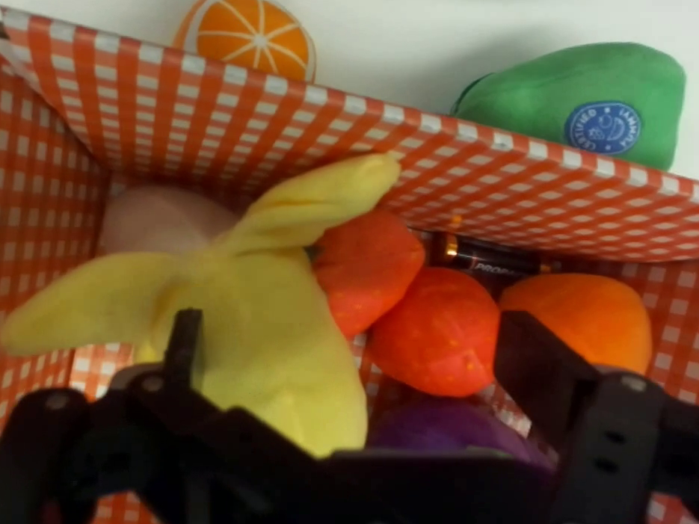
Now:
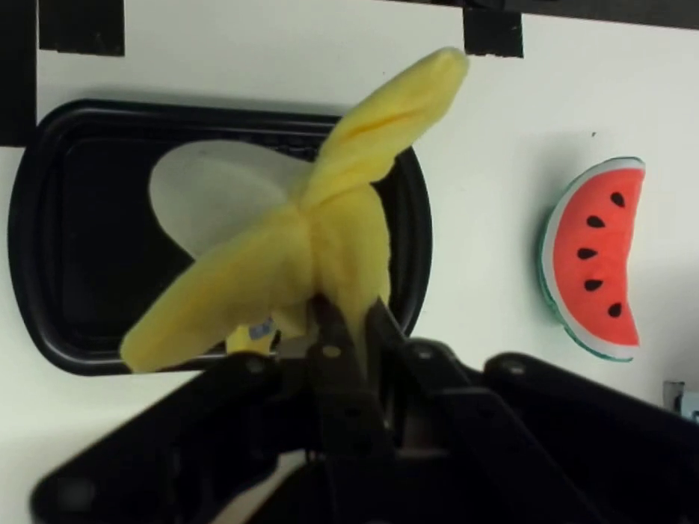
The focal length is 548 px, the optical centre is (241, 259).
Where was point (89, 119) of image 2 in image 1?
out of view
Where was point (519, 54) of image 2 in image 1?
out of view
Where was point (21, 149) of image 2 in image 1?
out of view
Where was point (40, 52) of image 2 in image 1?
out of view
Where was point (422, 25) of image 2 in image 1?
out of view
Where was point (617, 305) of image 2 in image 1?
out of view
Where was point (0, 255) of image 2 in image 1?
out of view
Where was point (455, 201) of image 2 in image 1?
out of view
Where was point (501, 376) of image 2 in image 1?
on the gripper
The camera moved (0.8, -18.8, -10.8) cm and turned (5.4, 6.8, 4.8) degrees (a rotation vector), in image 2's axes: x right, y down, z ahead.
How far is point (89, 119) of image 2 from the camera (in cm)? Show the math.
In image 1: out of view, so can't triangulate
Depth by eye ≈ 30.7 cm
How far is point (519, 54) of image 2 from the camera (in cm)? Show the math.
In image 1: out of view, so can't triangulate
Depth by eye ≈ 40.7 cm
